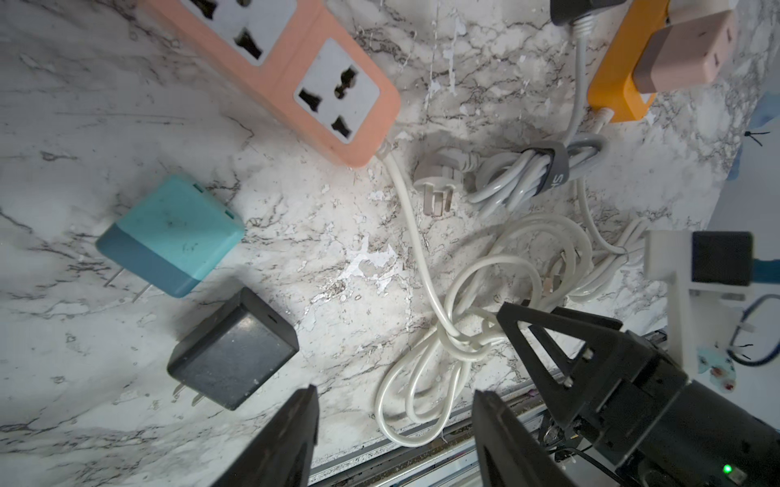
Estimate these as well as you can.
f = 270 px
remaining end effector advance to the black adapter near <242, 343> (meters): 0.054
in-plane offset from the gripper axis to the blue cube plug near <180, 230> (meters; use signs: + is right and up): -0.102, 0.036
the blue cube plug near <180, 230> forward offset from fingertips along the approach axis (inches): 2.3
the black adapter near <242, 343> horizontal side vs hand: left
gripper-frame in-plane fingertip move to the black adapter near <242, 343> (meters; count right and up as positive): -0.086, -0.028
